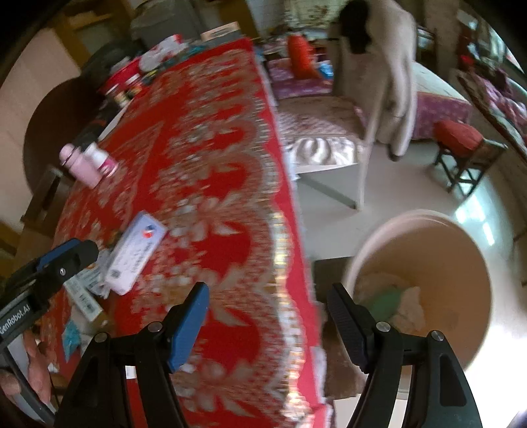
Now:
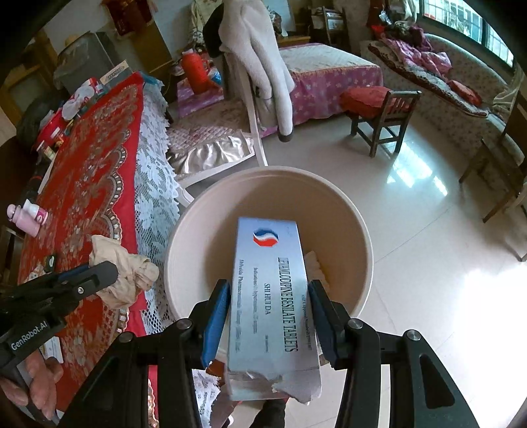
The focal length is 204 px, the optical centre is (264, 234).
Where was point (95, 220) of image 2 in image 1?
[231, 206]
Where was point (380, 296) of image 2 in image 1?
hidden
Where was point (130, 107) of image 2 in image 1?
[245, 72]
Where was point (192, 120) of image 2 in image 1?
[297, 106]
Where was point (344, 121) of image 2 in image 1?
[428, 148]
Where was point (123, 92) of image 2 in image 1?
[227, 54]
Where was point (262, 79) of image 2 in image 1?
[401, 97]
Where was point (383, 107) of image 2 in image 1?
[474, 151]
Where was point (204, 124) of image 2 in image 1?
[313, 115]
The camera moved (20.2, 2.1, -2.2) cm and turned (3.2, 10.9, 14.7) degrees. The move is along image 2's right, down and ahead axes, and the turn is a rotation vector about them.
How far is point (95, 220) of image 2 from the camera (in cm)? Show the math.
Same point in image 1: (231, 206)
Lens distortion: too large to triangulate
Depth ≈ 26.4 cm
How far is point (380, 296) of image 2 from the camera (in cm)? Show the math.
Same point in image 1: hidden, so can't triangulate
Depth ≈ 79.2 cm
